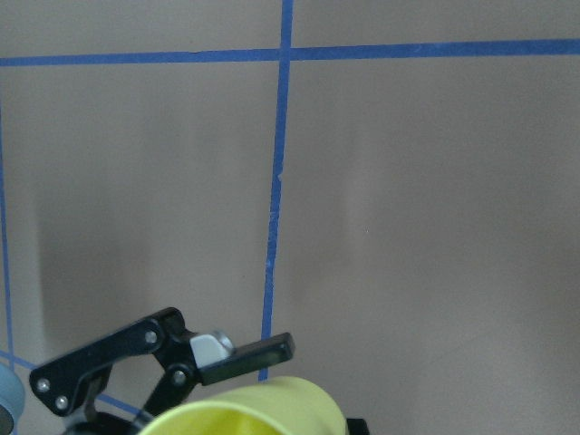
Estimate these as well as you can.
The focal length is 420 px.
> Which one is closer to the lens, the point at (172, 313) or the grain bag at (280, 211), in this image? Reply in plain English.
I can't see the grain bag here.
